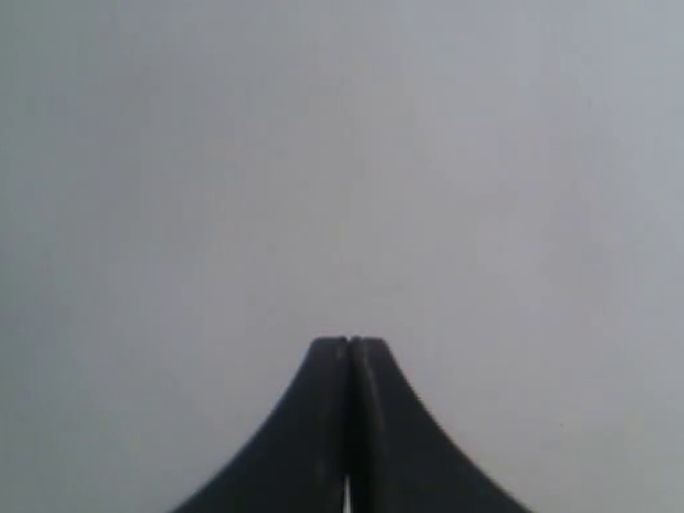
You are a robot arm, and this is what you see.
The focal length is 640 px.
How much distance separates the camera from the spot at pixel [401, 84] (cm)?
61.0 cm
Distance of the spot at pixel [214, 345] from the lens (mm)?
659 mm
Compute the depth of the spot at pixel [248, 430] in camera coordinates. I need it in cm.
68.8 cm
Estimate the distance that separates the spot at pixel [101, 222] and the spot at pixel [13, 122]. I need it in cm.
11.4 cm
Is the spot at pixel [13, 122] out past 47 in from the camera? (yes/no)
no
